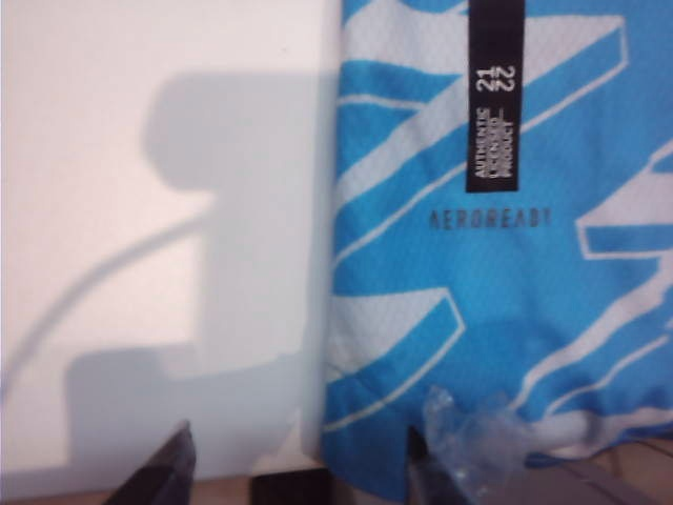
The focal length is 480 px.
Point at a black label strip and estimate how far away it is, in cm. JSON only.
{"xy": [494, 94], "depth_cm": 12.8}
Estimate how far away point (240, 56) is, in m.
0.116
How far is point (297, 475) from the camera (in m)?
0.131
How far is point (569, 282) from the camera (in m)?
0.137
